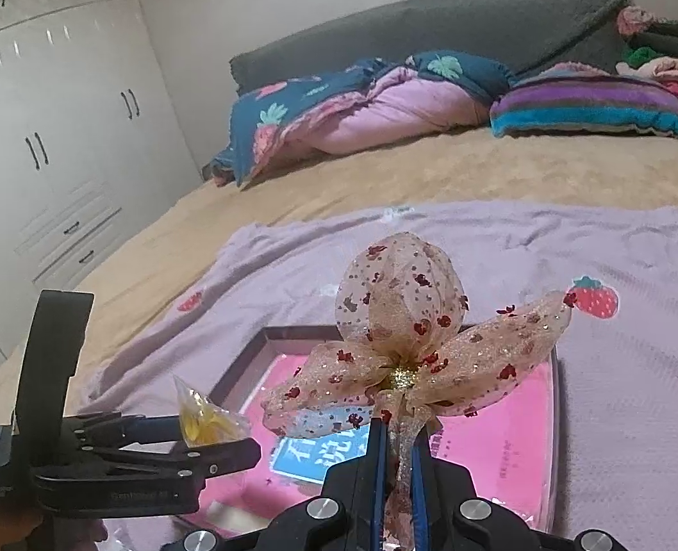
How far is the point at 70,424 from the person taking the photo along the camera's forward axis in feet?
0.642

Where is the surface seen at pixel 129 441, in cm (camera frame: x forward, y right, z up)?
(22.2, -14.6, -10.3)

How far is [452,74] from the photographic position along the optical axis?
3.586ft

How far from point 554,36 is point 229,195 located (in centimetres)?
160.4

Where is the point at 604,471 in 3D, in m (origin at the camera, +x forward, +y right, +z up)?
(0.195, 0.177, -0.128)

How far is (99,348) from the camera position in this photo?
2.187 ft

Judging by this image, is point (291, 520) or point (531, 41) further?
point (531, 41)

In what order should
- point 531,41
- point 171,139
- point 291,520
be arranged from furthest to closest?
point 171,139
point 531,41
point 291,520

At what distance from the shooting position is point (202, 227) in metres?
1.138

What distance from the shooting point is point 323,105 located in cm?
120.1

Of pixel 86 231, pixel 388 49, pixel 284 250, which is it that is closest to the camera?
pixel 284 250

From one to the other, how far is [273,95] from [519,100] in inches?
32.83

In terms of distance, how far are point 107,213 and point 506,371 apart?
2.624m

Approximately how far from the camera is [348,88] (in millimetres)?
1225

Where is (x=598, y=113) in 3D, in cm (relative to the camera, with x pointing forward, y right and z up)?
(82.5, 66.5, 46.9)

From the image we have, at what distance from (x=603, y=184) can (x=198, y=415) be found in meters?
0.722

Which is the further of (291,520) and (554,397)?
(554,397)

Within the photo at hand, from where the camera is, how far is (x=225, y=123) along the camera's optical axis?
8.398 feet

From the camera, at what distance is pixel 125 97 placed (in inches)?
88.49

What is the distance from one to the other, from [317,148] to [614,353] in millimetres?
1202

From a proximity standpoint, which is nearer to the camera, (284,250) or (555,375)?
(555,375)

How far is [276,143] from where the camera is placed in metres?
1.272

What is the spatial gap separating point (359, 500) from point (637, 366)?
298 mm
